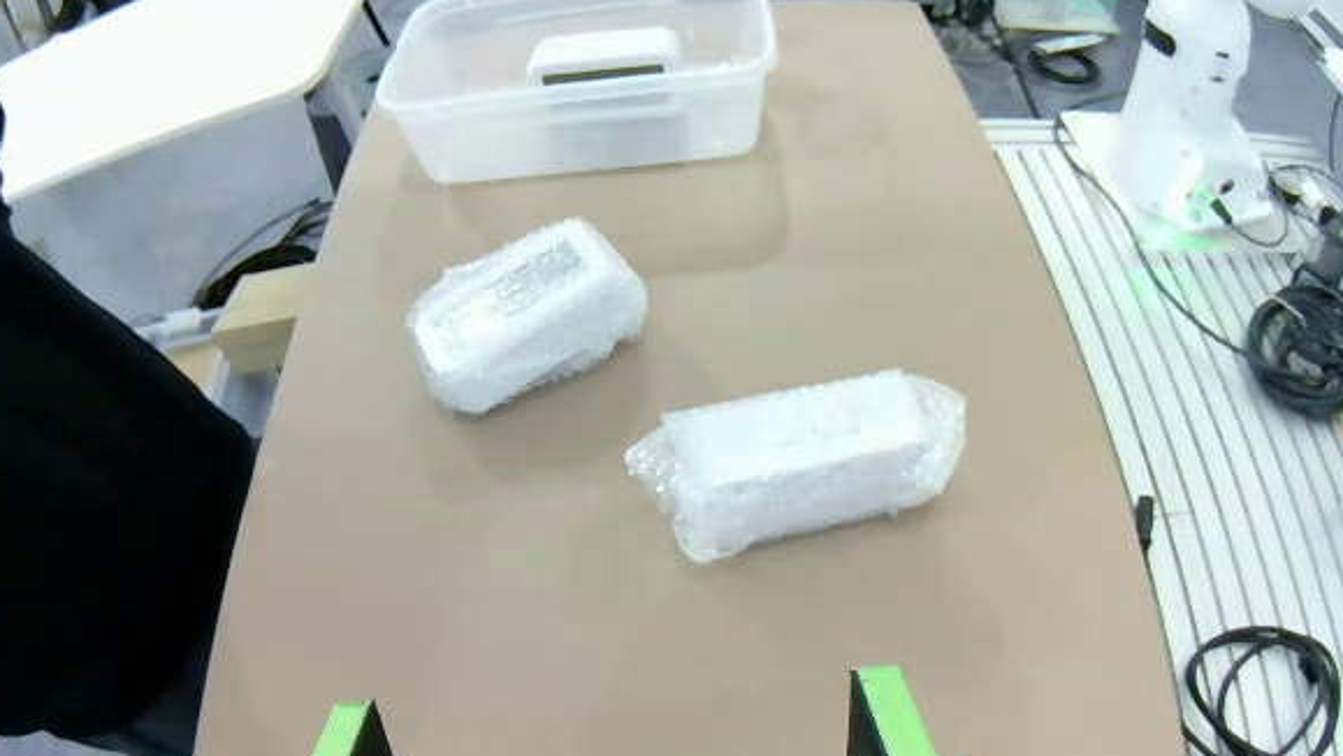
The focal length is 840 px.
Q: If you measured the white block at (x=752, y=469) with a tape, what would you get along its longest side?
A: about 16.8 cm
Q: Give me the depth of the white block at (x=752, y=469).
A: about 43.3 cm
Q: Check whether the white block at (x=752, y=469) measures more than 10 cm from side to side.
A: no
